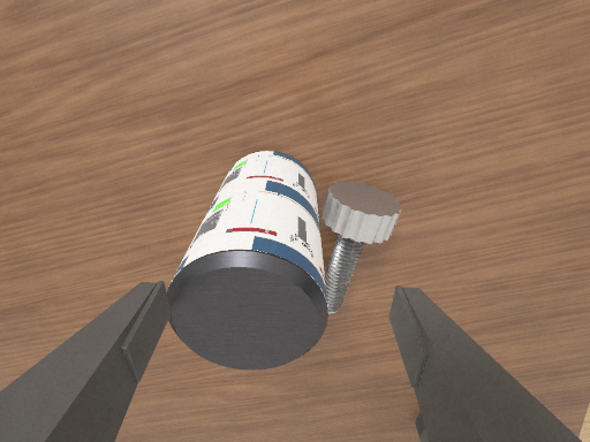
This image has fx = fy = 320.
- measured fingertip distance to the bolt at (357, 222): 8.9 cm.
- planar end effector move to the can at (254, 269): 0.9 cm left, 1.2 cm up.
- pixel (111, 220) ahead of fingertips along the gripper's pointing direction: 12.5 cm.
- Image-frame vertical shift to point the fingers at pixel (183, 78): Up.
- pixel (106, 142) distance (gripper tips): 17.6 cm.
